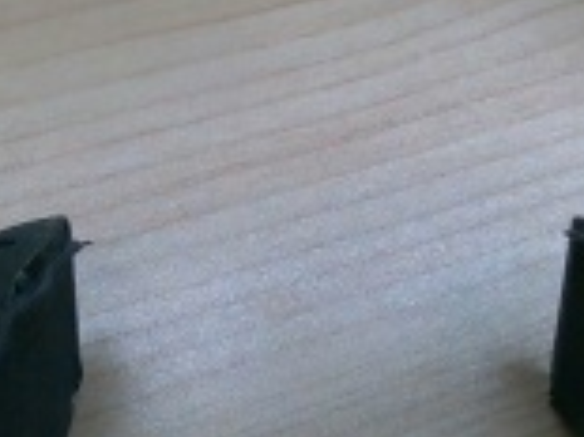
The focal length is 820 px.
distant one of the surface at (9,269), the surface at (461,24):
the surface at (461,24)
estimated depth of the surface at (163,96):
13.0 centimeters
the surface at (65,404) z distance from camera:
9.4 centimeters
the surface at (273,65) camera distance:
13.5 centimeters
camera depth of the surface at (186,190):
12.2 centimeters
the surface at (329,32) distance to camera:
13.9 centimeters
